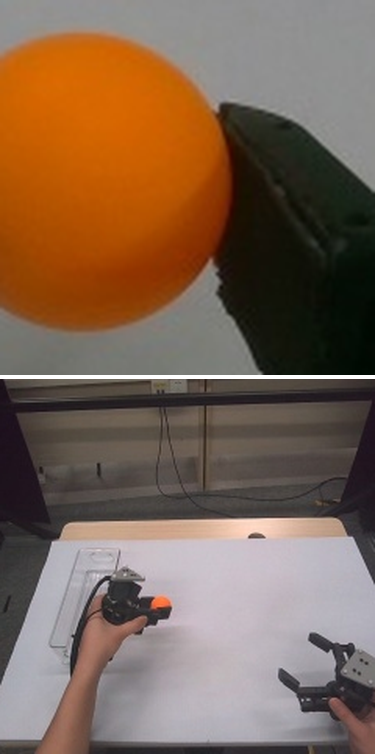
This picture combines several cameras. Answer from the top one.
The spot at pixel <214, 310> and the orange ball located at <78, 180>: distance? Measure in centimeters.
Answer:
About 12.8 cm, straight-line.
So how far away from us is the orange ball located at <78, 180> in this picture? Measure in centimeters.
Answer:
About 7.1 cm from the camera.
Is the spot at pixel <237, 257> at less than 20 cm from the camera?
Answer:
yes
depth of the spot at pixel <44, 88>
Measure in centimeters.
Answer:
Estimated at 7.2 cm.
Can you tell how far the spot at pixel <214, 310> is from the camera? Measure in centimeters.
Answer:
I'd say 19.3 cm.
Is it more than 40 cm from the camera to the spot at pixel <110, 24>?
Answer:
no
